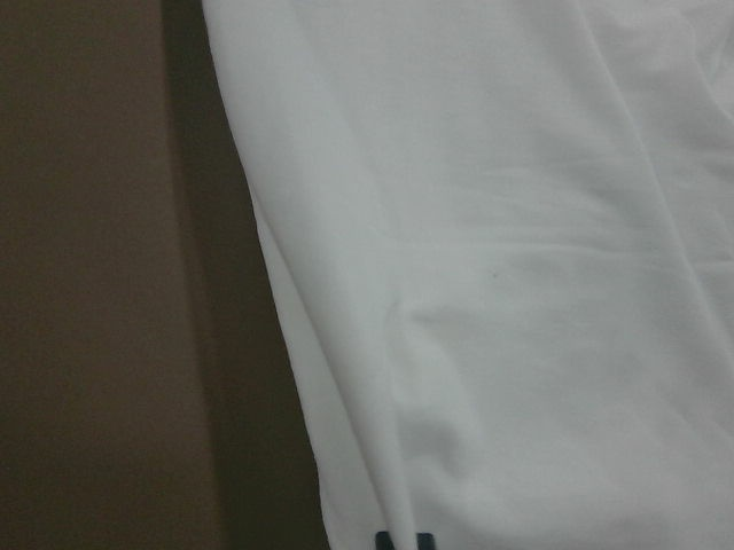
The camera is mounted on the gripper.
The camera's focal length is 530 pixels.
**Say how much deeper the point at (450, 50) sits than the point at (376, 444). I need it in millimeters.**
Around 70 mm deeper.

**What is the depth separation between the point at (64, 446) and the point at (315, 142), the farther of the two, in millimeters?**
About 38 mm further away.

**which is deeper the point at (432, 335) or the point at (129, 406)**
It would be the point at (432, 335).

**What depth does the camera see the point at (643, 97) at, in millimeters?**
The camera is 258 mm from the point at (643, 97).

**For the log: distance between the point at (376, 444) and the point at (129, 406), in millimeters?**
I get 79 mm.

